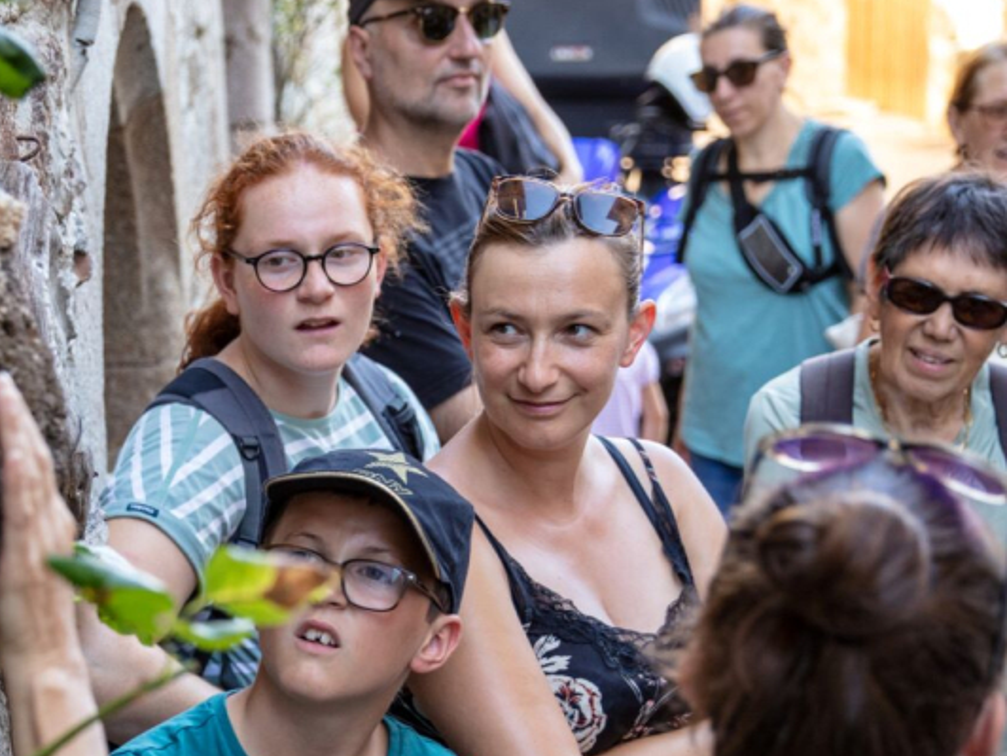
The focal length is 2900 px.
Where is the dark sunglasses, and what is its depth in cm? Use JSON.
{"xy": [572, 199], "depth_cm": 266.8}
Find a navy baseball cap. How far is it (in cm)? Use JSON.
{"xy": [398, 493], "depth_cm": 230.7}
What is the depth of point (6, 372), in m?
1.889
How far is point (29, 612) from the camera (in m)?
1.785
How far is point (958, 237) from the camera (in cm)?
301.2
